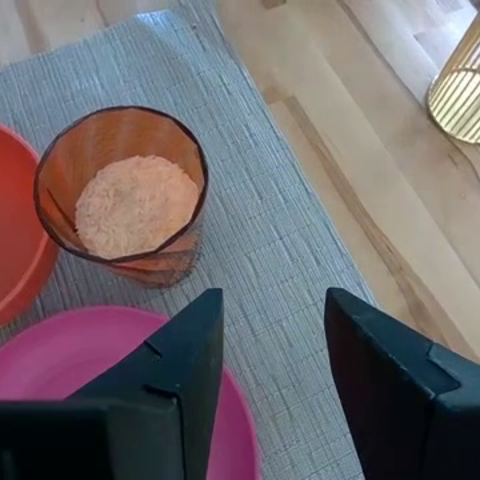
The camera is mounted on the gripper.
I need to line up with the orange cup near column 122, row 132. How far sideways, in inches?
3 in to the left

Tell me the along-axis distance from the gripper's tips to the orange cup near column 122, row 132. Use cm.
Approximately 16 cm

